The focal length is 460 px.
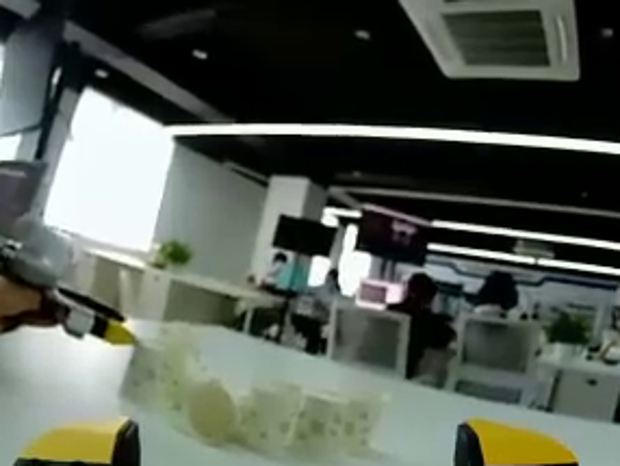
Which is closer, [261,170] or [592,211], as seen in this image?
[592,211]

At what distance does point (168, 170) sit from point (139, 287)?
2.117 metres

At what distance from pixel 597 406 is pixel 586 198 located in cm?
351.0

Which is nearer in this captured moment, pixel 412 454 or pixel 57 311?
pixel 57 311

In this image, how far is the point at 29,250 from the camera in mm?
456

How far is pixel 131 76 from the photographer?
4.668 meters

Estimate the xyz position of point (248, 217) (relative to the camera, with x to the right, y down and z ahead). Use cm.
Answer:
(-92.1, -22.8, 684.8)

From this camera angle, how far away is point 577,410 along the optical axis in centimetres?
229.9

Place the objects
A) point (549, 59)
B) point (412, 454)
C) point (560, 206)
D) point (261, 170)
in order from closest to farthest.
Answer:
point (412, 454)
point (549, 59)
point (560, 206)
point (261, 170)

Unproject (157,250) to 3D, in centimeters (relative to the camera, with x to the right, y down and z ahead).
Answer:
(-159.9, 18.7, 464.3)

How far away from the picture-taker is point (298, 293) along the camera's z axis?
4.480 meters

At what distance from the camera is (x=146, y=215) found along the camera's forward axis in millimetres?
5882

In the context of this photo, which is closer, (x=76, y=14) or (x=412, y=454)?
(x=412, y=454)

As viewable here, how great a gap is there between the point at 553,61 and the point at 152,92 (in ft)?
14.563

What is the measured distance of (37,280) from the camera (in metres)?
0.466

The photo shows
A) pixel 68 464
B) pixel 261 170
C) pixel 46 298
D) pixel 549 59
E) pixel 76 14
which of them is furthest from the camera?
pixel 261 170

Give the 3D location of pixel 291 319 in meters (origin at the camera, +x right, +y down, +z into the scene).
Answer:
(-0.181, 0.872, 4.573)

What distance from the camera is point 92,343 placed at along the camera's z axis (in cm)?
79.5

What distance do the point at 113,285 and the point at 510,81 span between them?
14.920ft

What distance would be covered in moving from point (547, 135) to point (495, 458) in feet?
13.852

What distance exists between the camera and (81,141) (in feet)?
16.547

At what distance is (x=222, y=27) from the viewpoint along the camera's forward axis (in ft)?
11.595

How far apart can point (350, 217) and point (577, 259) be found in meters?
3.139
